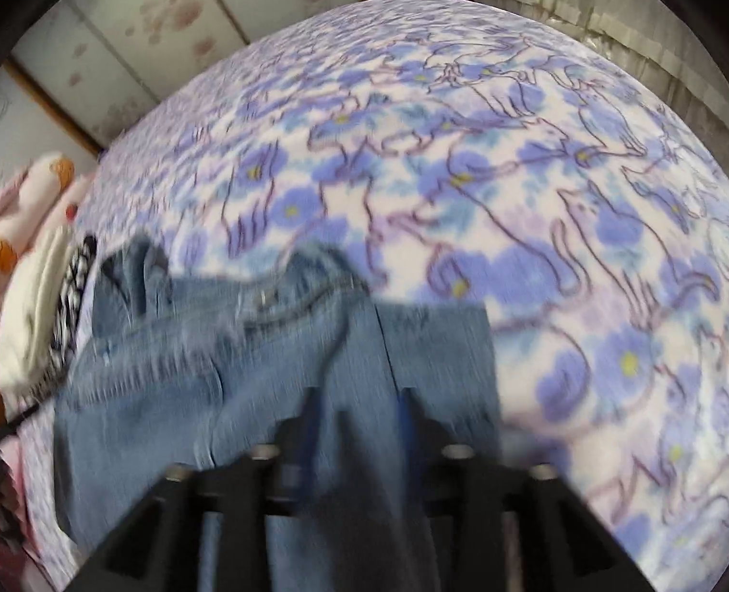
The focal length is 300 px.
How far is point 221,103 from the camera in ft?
1.428

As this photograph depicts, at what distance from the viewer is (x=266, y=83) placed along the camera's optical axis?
1.296ft

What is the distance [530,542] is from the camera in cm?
4.4

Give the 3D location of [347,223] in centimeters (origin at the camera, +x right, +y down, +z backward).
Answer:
(-1.1, -4.8, -19.0)

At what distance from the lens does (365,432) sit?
0.129 metres

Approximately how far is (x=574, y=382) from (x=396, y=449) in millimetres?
94

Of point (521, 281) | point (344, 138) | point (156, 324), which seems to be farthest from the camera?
point (344, 138)

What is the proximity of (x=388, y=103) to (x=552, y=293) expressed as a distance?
22.6 cm

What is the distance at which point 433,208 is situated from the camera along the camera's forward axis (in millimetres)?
176

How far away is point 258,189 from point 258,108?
0.698 ft

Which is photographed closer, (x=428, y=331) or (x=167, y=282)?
(x=428, y=331)

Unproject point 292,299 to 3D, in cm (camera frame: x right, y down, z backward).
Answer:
(-4.1, 0.2, -16.6)

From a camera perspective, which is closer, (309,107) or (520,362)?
(520,362)

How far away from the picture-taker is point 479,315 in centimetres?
14.1

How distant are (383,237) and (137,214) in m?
0.386

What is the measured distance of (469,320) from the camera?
0.463ft

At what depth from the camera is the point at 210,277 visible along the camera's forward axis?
203 mm

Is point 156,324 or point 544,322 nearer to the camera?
point 544,322

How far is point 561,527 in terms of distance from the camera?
4.0 centimetres

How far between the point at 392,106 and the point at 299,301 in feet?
0.674

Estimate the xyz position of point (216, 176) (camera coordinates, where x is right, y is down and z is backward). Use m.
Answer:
(-0.155, -0.129, -0.265)

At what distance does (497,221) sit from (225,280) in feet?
0.610

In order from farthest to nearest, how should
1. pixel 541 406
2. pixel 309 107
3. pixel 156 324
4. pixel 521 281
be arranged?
pixel 309 107 > pixel 156 324 > pixel 521 281 > pixel 541 406
